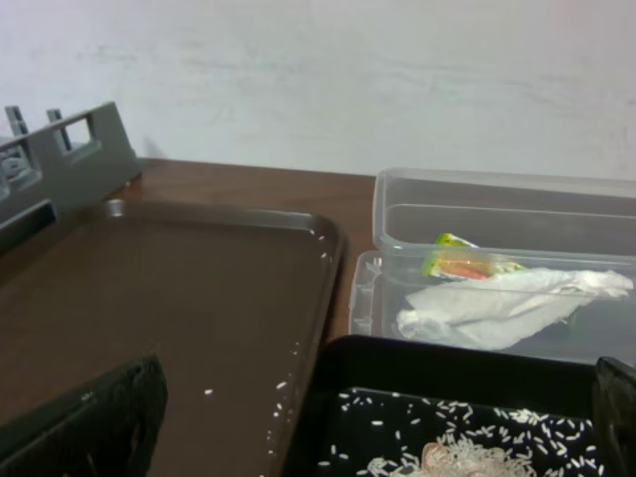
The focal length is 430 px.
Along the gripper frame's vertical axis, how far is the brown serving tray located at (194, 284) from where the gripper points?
Down 12.6 cm
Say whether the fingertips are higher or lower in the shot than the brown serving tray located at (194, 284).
Lower
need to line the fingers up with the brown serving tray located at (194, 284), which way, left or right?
Left
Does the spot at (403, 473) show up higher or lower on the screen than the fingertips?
Lower
